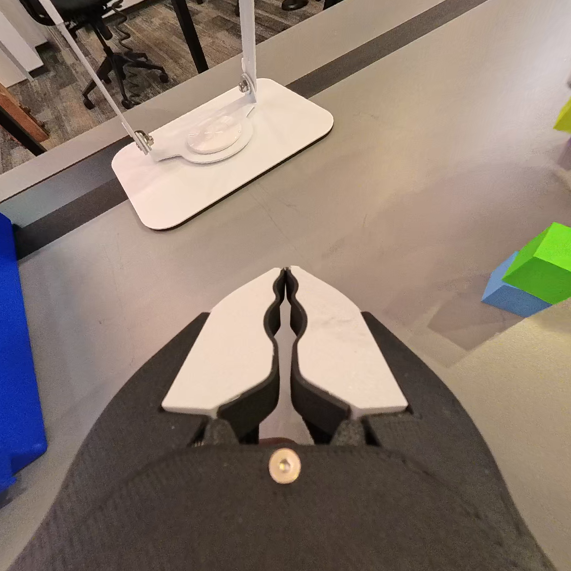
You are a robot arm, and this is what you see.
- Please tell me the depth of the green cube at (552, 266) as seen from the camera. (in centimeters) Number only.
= 12
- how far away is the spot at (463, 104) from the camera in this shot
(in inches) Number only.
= 10
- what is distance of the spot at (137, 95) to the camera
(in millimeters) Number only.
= 1989
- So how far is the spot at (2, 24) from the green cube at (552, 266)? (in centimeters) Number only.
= 399
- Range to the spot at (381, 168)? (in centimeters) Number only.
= 23
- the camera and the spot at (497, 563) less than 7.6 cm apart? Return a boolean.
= True
